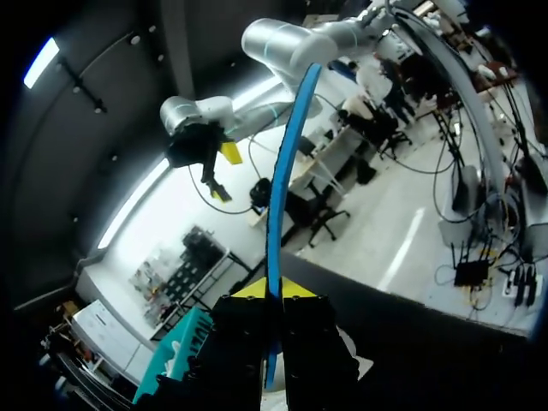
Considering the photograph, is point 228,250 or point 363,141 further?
point 363,141

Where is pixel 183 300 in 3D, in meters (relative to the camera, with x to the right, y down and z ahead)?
(-1.412, 1.408, 2.293)

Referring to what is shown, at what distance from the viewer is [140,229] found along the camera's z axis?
8.639 feet

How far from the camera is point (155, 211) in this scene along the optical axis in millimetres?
2718

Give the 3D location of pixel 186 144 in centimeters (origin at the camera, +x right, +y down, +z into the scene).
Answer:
(-16.7, -12.4, 29.6)

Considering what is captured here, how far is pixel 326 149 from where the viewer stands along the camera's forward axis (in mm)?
3048

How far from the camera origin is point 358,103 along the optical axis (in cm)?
239.5

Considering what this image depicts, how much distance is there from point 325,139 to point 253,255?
8.412 feet

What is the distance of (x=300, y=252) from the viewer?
253.2 centimetres

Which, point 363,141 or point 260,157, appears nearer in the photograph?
point 260,157

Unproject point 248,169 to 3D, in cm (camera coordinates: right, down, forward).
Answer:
(-46.7, -73.5, 316.6)

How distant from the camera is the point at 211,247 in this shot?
2543mm

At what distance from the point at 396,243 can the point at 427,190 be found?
63.2 centimetres

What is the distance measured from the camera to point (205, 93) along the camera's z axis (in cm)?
269.3

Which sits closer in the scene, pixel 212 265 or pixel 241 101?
pixel 212 265

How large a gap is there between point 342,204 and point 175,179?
284.0 cm

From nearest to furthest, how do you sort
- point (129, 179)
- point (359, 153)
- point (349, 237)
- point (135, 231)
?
point (349, 237), point (129, 179), point (135, 231), point (359, 153)

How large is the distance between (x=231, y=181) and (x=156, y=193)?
1432 millimetres

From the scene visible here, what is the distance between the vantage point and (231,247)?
2940mm

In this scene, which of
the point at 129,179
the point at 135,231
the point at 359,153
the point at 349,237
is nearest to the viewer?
the point at 349,237

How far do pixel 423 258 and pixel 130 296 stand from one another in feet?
14.353

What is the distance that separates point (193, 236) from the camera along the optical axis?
98.83 inches

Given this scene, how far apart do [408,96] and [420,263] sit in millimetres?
4026
